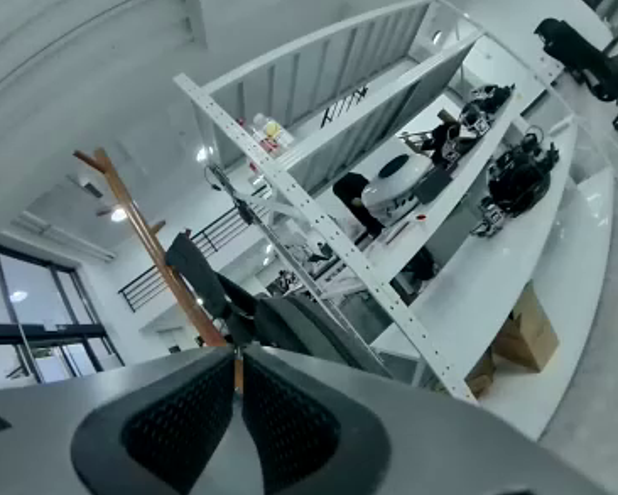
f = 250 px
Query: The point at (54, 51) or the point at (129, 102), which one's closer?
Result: the point at (54, 51)
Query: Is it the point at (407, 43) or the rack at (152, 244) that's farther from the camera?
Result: the point at (407, 43)
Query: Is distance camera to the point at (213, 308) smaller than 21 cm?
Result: no
